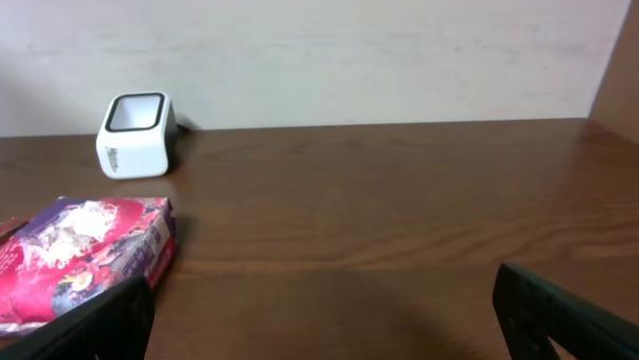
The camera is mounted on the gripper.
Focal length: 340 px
Please tell me whether the packet at x=80, y=246 or the scanner at x=134, y=135 is farther from the camera. Tell me briefly.
The scanner.
Guess how far pixel x=253, y=162 is from the lens. Roughly is fine. Tell me briefly.
Looks like 50 cm.
Can you tell how far pixel x=206, y=90 is from the camera? Roughly is fine. Tell me briefly.
About 57 cm.
Work out how far pixel x=608, y=134 is from the camera's viewpoint. Roughly is fine. Tell me briefly.
Its depth is about 56 cm.
60 cm — is pixel x=378, y=289 closer than that to the camera? (Y/N)
Y
Between the scanner at x=134, y=135 and the packet at x=80, y=246, how far is it? Roughly is fine. Tell me briefly.
About 22 cm, straight-line.
How far is pixel x=489, y=54 located from pixel x=608, y=134? Roughly is fine. Tell me briefly.
The distance is about 24 cm.
Judging from the image, how far is pixel x=106, y=72 from pixel x=206, y=90? Roughly is fine. Tell me briefly.
My estimate is 16 cm.
